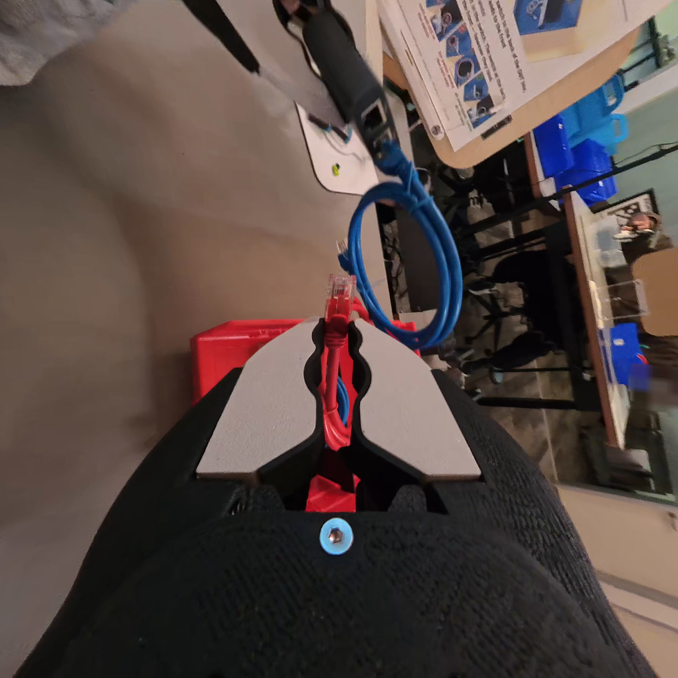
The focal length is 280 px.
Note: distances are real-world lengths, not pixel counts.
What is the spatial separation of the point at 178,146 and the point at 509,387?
318.3cm

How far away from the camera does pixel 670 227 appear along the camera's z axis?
2578 mm

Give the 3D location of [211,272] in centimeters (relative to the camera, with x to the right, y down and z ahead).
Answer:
(-15.3, -8.0, 34.2)

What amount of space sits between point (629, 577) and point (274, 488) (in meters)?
4.90

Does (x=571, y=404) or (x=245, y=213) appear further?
(x=571, y=404)

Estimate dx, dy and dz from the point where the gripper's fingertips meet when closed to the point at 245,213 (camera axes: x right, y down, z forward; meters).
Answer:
(-0.125, -0.161, 0.236)

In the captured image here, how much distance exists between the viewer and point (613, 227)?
56.70 inches

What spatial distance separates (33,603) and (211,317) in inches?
10.64

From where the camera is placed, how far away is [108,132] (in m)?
0.29

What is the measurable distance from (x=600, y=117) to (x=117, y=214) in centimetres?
220.2

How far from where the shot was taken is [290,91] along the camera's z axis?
168 mm

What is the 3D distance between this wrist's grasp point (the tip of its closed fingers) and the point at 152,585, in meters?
0.11

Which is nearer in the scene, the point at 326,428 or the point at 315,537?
the point at 315,537

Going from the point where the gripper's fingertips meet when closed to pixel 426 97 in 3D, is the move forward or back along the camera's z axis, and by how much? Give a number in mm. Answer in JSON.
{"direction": "forward", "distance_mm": 256}

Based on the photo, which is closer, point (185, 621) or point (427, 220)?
point (185, 621)

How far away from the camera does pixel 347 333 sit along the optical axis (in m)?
0.13

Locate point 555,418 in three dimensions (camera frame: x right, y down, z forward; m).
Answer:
(2.809, 1.039, 3.695)

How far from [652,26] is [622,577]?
18.510 ft

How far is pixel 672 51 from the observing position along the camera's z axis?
276.6 centimetres

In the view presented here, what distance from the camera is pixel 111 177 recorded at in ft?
0.95

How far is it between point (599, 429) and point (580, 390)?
419.7 centimetres

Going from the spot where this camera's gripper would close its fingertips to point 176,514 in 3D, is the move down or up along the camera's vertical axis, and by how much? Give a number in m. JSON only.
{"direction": "down", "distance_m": 0.043}

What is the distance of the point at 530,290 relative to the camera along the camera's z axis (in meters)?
1.67

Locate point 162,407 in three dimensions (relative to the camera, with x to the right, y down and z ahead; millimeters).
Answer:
(-181, 70, 292)

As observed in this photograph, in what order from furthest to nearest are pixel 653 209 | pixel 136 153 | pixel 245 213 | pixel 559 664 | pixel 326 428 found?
pixel 653 209 → pixel 245 213 → pixel 136 153 → pixel 326 428 → pixel 559 664

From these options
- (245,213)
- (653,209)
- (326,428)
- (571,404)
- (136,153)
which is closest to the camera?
(326,428)

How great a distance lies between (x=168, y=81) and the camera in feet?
1.11
